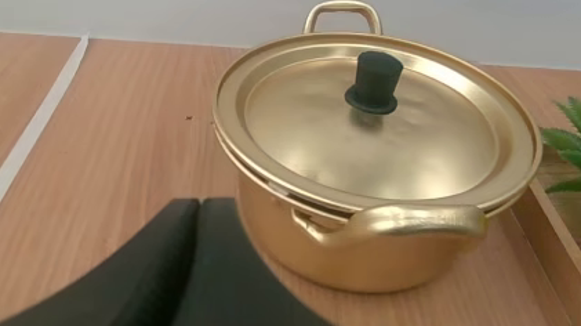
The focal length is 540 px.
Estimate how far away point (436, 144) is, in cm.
26.4
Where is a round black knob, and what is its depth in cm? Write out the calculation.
Pixel: (371, 94)
Edge pixels: (368, 113), (380, 53)
Span in the image = sqrt((380 - 368)^2 + (113 - 53)^2) = 61 px
Actual span: about 3.1 cm
Distance from the camera = focal length * actual span / span in the image = 540 * 3.1 / 61 = 27.4 cm
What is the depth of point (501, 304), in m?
0.276
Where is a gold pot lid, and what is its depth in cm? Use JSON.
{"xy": [454, 140], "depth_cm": 26.9}
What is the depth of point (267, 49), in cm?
34.1
